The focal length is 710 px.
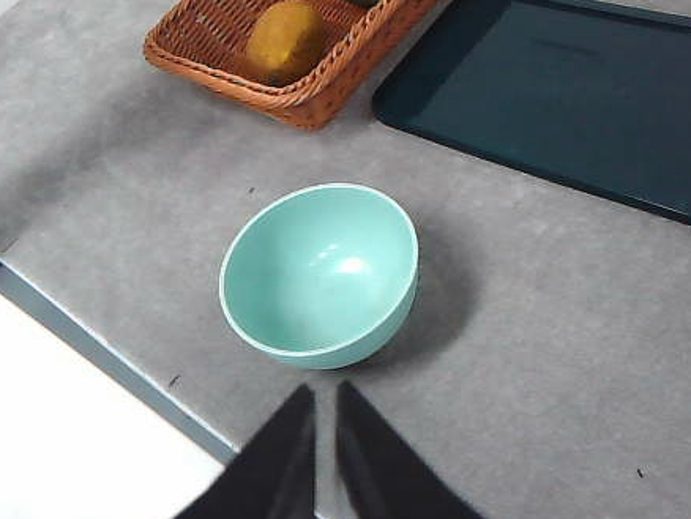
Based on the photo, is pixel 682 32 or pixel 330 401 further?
pixel 682 32

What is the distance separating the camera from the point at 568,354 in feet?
1.306

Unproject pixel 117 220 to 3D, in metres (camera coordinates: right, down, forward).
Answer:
(-0.181, -0.031, 0.559)

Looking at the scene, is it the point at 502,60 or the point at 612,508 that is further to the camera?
the point at 502,60

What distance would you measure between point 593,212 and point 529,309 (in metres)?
0.079

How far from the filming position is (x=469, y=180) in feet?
1.597

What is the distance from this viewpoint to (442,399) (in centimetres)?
40.3

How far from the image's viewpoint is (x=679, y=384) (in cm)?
37.3

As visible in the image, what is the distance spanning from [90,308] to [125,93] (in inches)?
9.43

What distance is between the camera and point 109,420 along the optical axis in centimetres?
45.8

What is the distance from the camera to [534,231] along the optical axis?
1.473ft

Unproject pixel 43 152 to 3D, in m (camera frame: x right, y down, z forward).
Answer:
(-0.275, -0.098, 0.638)

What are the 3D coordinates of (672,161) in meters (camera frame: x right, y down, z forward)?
(0.201, -0.061, 0.445)

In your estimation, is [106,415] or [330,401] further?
[106,415]

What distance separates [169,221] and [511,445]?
0.305m

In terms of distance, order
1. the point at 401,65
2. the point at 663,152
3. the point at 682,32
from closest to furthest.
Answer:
the point at 663,152 < the point at 682,32 < the point at 401,65

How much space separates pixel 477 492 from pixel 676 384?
0.380 ft

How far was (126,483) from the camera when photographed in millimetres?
429

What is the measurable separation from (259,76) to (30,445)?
0.324 meters

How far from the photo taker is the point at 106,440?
0.450m

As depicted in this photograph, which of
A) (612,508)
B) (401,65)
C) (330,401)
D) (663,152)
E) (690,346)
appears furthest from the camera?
(401,65)

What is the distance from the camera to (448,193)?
48.5 cm
